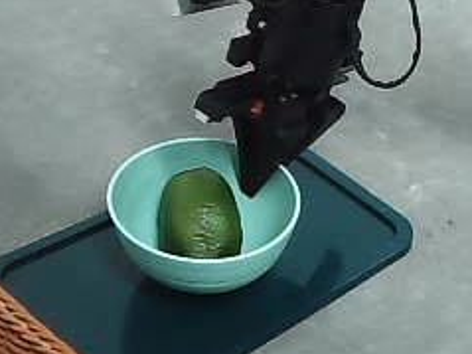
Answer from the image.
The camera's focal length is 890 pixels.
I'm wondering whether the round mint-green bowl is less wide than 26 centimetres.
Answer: Yes.
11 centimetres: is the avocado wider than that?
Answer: No.
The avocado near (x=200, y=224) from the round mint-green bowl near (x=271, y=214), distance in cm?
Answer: 5.5
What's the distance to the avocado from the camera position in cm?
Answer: 57.5
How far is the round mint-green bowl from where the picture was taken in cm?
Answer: 60.9
